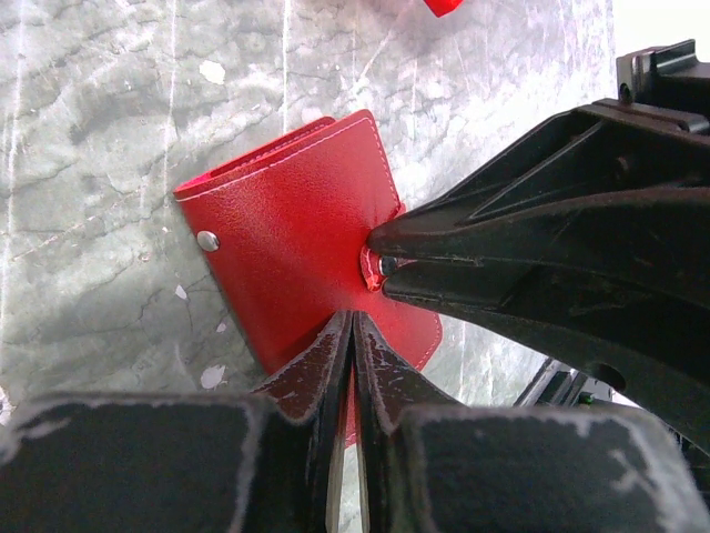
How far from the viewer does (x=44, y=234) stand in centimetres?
10.4

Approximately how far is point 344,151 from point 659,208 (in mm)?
94

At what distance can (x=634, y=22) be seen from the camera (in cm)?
46.5

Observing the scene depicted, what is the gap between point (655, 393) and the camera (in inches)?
3.88

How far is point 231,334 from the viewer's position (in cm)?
14.1

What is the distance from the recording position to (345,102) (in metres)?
0.174

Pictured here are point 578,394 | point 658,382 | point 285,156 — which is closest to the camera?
point 658,382

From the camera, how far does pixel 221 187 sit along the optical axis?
4.64 inches

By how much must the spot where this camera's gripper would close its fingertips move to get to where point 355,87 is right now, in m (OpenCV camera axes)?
(-0.001, -0.094, 0.029)

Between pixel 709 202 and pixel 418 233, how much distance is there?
7.6cm

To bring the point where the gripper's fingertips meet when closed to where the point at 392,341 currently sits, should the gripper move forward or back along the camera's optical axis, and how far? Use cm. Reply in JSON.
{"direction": "forward", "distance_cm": 1.9}

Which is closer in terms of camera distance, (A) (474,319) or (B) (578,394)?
(A) (474,319)

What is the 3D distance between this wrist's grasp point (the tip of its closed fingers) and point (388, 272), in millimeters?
23

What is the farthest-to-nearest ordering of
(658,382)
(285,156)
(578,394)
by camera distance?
1. (578,394)
2. (285,156)
3. (658,382)

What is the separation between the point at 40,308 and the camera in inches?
4.08

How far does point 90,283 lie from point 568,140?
14.7 cm

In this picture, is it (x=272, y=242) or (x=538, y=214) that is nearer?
(x=538, y=214)

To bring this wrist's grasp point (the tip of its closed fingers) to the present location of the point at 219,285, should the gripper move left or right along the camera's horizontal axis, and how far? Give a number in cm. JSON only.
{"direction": "left", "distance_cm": 4.4}

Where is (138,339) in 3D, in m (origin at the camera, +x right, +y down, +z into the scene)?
(-0.060, 0.019, 0.120)

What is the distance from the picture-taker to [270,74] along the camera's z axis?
148 mm

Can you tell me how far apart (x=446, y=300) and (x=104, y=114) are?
0.363 feet

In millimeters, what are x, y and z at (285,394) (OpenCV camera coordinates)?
(-13, 23, 80)

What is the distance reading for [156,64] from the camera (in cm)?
12.1

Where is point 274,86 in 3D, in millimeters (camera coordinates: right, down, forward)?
(-27, -63, 150)

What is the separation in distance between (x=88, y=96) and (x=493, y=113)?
0.726ft

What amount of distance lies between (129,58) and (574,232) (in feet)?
0.400

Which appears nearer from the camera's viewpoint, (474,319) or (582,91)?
(474,319)
